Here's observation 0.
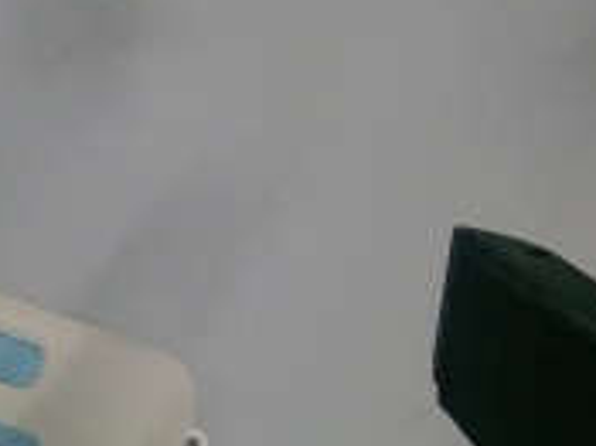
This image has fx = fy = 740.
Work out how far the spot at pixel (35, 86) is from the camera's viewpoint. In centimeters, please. The picture puts the spot at pixel (35, 86) at a depth of 24.5 cm.
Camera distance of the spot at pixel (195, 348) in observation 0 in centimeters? The spot at pixel (195, 348) in observation 0 is at a depth of 22.0 cm.
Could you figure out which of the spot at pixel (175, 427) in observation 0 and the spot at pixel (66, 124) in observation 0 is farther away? Of the spot at pixel (175, 427) in observation 0 and the spot at pixel (66, 124) in observation 0, the camera is farther from the spot at pixel (66, 124) in observation 0.
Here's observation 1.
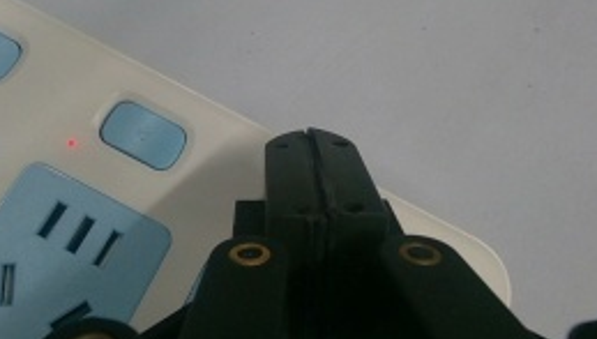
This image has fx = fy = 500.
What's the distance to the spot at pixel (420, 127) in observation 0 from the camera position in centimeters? The camera is separated from the spot at pixel (420, 127) in observation 0 by 28.5 cm.
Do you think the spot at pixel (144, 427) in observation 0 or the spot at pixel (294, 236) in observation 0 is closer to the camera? Looking at the spot at pixel (144, 427) in observation 0 and the spot at pixel (294, 236) in observation 0, what sits nearer the lens is the spot at pixel (144, 427) in observation 0.
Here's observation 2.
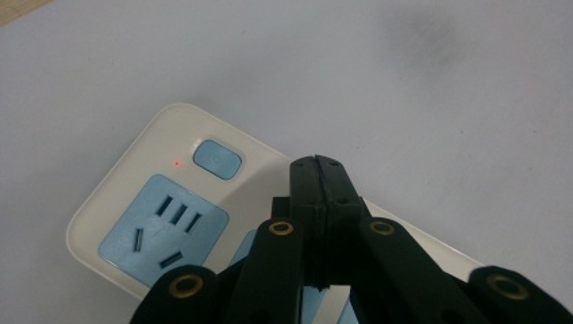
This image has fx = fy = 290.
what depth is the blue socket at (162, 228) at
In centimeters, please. The picture puts the blue socket at (162, 228) at a depth of 10.4 cm.
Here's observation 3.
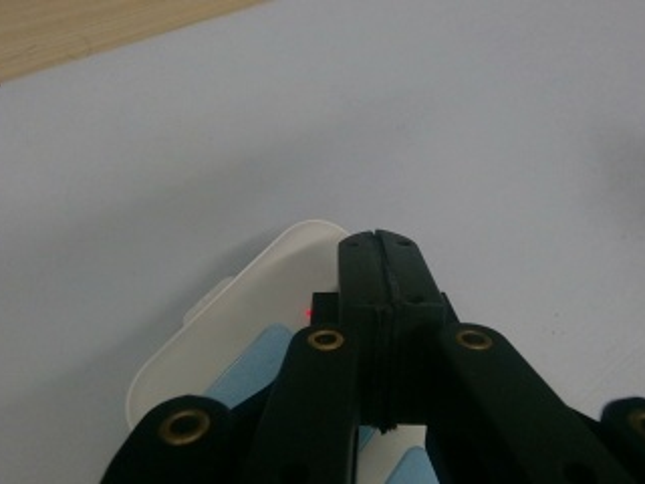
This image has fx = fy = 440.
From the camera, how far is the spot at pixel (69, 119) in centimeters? The distance between the lens and the spot at pixel (69, 119) is 15.8 cm.
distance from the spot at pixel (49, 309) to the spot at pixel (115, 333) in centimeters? Straight-line distance, the spot at pixel (49, 309) to the spot at pixel (115, 333): 2.1 cm.
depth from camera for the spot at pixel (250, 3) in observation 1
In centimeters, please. The z-distance from the camera to the spot at pixel (250, 3) in observation 1 is 15.8 cm.
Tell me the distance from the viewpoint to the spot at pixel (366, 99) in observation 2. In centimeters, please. In camera coordinates, the spot at pixel (366, 99) in observation 2 has a depth of 16.4 cm.
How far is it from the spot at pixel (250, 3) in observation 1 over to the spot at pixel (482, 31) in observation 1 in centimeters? The 3D distance between the spot at pixel (250, 3) in observation 1 and the spot at pixel (482, 31) in observation 1 comes to 8.3 cm.
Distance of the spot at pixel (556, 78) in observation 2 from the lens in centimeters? The camera is separated from the spot at pixel (556, 78) in observation 2 by 18.2 cm.
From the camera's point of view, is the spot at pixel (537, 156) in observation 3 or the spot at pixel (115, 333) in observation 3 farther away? When the spot at pixel (115, 333) in observation 3 and the spot at pixel (537, 156) in observation 3 are compared by camera distance, the farther is the spot at pixel (537, 156) in observation 3.
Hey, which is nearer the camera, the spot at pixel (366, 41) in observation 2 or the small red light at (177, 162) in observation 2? Depth-wise, of the spot at pixel (366, 41) in observation 2 and the small red light at (177, 162) in observation 2, the nearer is the small red light at (177, 162) in observation 2.
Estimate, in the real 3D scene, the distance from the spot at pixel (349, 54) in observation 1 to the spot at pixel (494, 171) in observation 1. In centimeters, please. From the spot at pixel (349, 54) in observation 1 to the spot at pixel (494, 171) in observation 1 it is 5.9 cm.
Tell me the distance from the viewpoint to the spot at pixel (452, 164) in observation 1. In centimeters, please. The camera sees the spot at pixel (452, 164) in observation 1 at a depth of 15.9 cm.
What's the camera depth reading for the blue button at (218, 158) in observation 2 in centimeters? The range from the camera to the blue button at (218, 158) in observation 2 is 11.5 cm.
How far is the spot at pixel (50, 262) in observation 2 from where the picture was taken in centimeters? The scene depth at the spot at pixel (50, 262) in observation 2 is 12.2 cm.
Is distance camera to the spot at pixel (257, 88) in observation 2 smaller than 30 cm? yes
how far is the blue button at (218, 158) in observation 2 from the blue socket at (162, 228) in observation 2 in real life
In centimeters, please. A straight line from the blue socket at (162, 228) in observation 2 to the blue button at (218, 158) in observation 2 would be 3.2 cm long.
